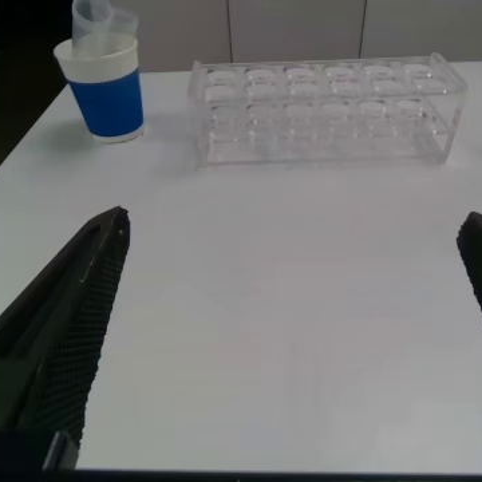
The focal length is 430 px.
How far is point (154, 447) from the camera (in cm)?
22.3
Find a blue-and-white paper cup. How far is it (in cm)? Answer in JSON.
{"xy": [107, 87], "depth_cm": 40.9}
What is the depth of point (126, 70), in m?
0.408
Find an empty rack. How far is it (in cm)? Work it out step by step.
Position in the image: (324, 110)
Endpoints: (324, 60), (325, 162)
Size in pixels = √((325 - 324)² + (162 - 60)²) = 102 px
True size ≈ 9.6 cm
Distance from the camera = focal length · true size / size in pixels = 430 · 9.6 / 102 = 40.5 cm
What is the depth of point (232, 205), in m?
0.366
